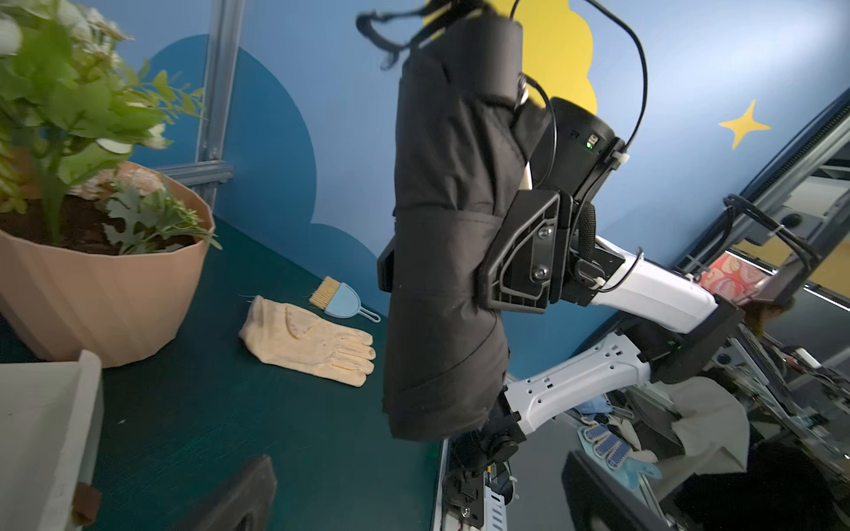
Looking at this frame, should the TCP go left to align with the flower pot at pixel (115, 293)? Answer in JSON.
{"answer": true}
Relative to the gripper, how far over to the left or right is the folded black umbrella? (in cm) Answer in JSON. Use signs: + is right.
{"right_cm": 1.0}
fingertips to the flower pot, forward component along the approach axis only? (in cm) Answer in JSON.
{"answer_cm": 19.4}
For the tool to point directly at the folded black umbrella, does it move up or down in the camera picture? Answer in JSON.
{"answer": "up"}
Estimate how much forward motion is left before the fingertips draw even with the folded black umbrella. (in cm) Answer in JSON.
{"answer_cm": 5.2}
